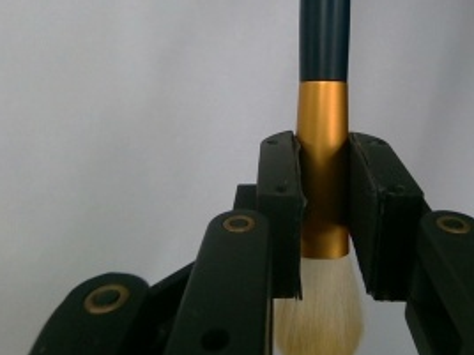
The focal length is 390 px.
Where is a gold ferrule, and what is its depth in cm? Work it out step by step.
Position in the image: (322, 96)
Opposite edges: (322, 82), (322, 258)
Apparent span = 258 - 82 = 176 px
Real span ~ 4.0 cm
Distance from the camera = focal length * real span / apparent span = 390 * 4.0 / 176 = 8.9 cm
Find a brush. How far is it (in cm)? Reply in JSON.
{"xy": [317, 318], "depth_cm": 8.9}
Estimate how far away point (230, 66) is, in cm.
21.4
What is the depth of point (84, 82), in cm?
19.9
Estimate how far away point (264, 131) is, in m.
0.210
